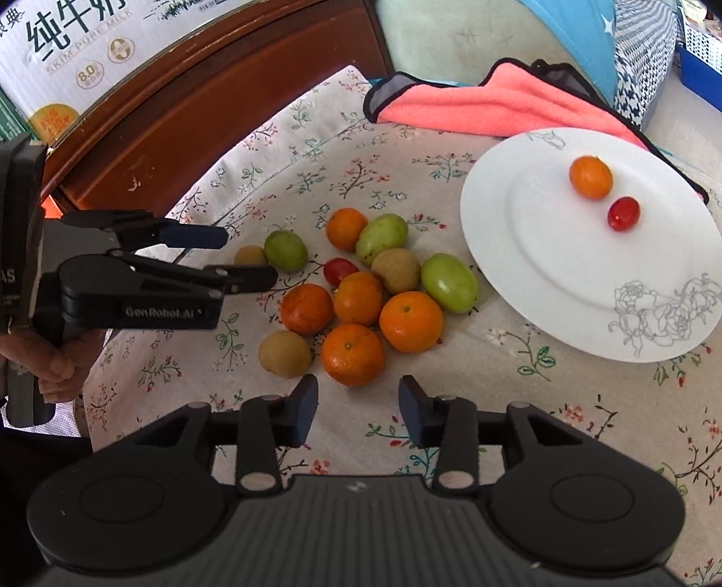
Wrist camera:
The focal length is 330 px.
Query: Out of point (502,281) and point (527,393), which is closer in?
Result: point (527,393)
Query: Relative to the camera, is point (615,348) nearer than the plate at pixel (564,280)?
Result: yes
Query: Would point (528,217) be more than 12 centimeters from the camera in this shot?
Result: yes
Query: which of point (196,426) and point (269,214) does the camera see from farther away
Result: point (269,214)
